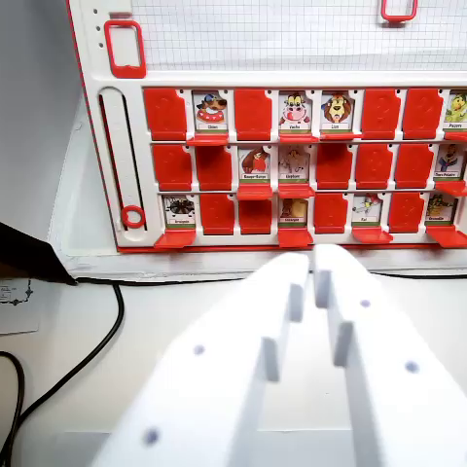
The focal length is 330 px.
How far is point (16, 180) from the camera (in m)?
0.265
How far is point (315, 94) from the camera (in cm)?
25.2
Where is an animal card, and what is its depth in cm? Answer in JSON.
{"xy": [210, 106], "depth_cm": 25.3}
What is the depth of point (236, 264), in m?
0.297
